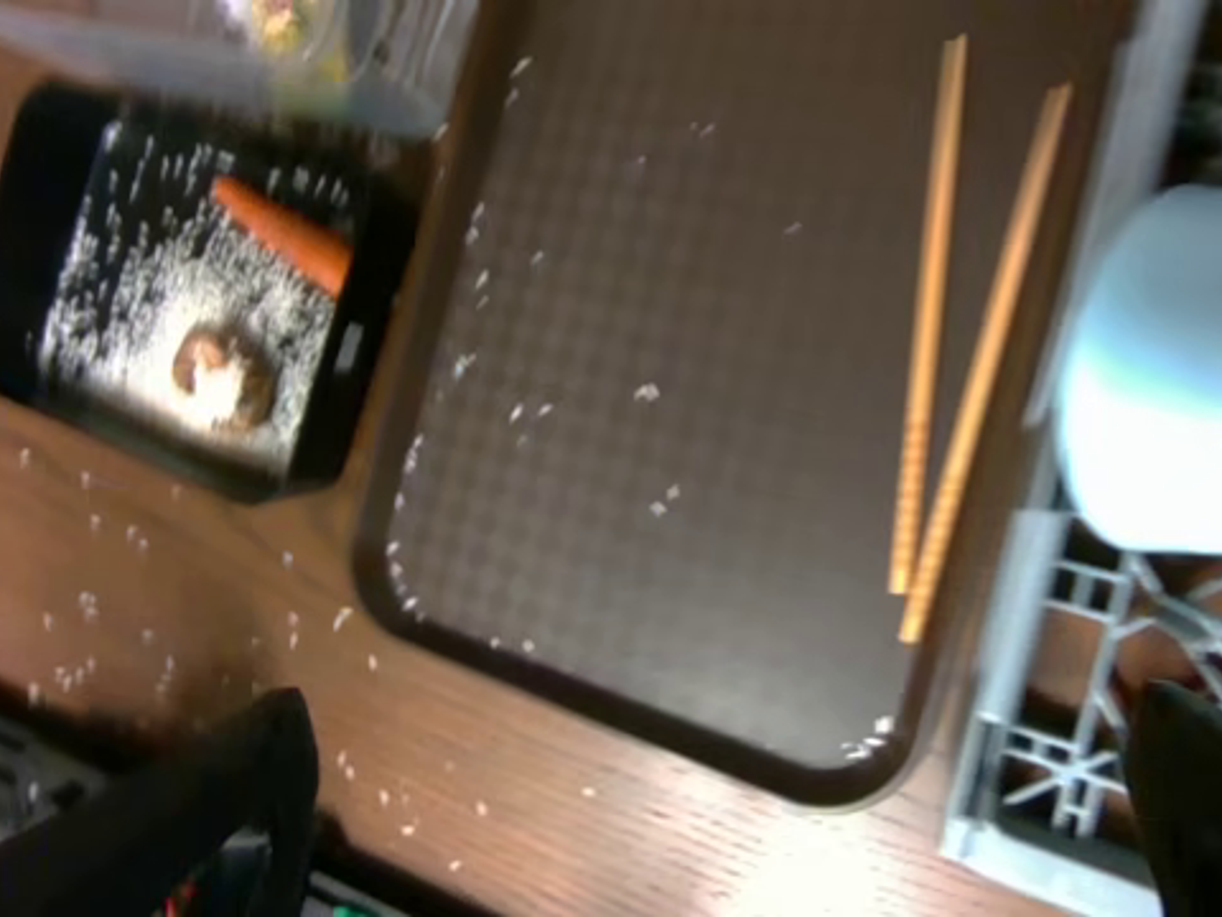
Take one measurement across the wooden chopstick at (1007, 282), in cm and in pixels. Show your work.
Physical size ≈ 24.2 cm
Edge pixels: (909, 644), (1062, 84)
Size in pixels = sqrt((1062 - 909)^2 + (644 - 84)^2) = 581 px
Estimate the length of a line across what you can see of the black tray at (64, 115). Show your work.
Physical size ≈ 19.7 cm
Edge pixels: (130, 449), (232, 124)
Size in pixels = sqrt((232 - 130)^2 + (449 - 124)^2) = 341 px
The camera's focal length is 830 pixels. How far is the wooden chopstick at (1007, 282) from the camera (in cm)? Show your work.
Depth = focal length * physical size / size in pixels = 830 * 24.2 / 581 = 34.6 cm
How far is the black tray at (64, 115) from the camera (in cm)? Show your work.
Depth = focal length * physical size / size in pixels = 830 * 19.7 / 341 = 48.0 cm
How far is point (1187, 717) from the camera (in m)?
0.085
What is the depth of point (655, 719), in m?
0.378
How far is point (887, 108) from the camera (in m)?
0.364
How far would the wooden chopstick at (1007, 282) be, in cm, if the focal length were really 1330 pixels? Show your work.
Depth = focal length * physical size / size in pixels = 1330 * 24.2 / 581 = 55.4 cm
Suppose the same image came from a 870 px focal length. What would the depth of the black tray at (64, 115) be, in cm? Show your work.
Depth = focal length * physical size / size in pixels = 870 * 19.7 / 341 = 50.3 cm
